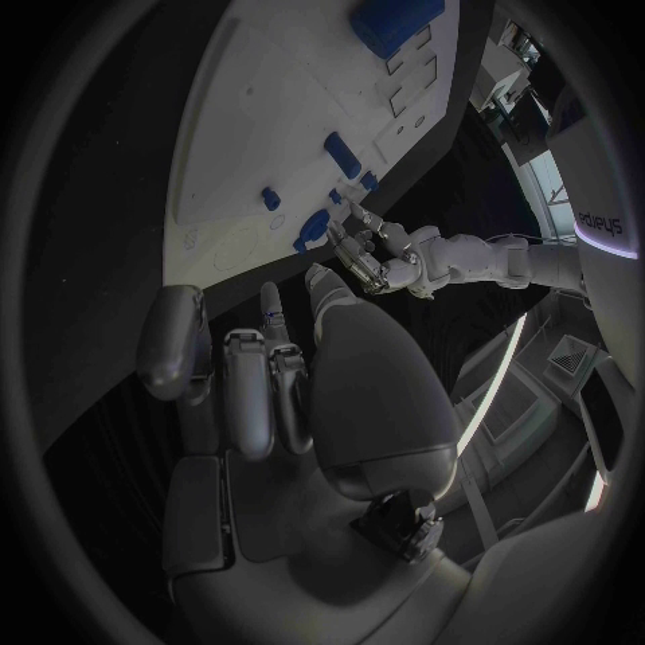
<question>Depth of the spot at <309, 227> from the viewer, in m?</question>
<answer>0.286 metres.</answer>
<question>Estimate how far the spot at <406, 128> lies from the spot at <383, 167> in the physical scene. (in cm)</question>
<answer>8.8 centimetres.</answer>
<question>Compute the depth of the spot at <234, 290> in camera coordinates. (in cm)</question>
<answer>29.9 centimetres.</answer>
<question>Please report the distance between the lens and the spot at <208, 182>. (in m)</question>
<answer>0.091 metres.</answer>
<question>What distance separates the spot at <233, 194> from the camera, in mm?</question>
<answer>115 millimetres.</answer>
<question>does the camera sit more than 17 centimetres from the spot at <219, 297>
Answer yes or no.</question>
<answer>Yes.</answer>
